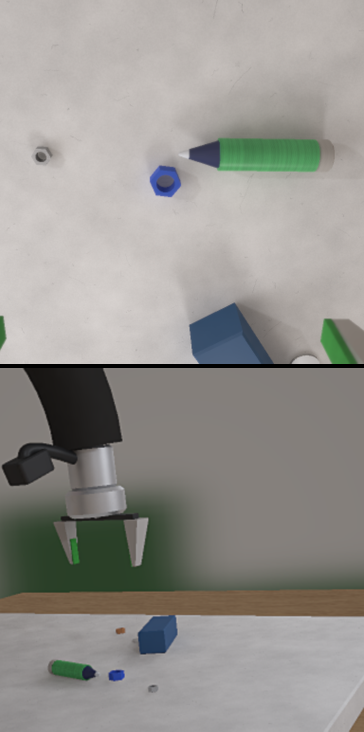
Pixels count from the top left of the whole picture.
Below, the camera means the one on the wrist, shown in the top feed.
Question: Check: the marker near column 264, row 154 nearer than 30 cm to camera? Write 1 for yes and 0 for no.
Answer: 1

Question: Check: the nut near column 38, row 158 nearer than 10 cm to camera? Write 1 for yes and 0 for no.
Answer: 0

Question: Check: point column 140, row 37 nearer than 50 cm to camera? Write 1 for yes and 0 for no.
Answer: 1

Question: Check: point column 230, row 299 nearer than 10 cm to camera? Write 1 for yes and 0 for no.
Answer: 0

